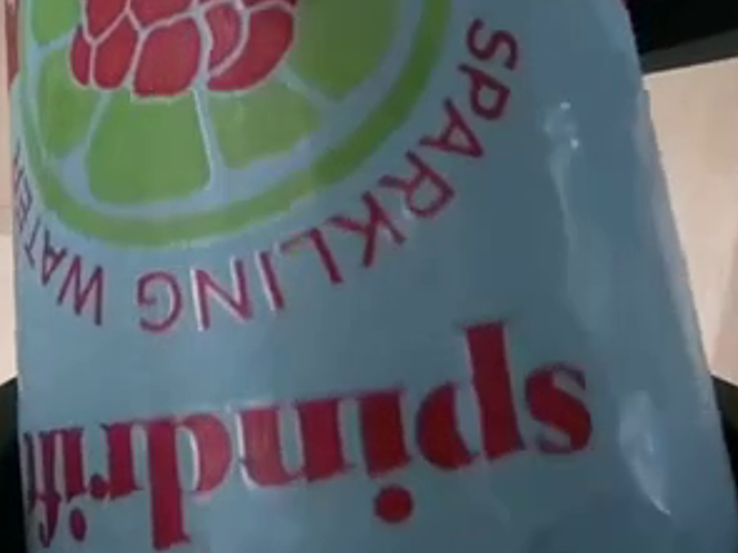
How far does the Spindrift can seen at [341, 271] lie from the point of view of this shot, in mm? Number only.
60

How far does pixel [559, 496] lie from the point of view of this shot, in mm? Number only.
61

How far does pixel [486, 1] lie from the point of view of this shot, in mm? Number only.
62

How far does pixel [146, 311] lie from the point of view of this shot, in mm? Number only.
62

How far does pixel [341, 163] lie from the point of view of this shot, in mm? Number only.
60

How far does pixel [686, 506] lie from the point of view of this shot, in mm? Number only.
65

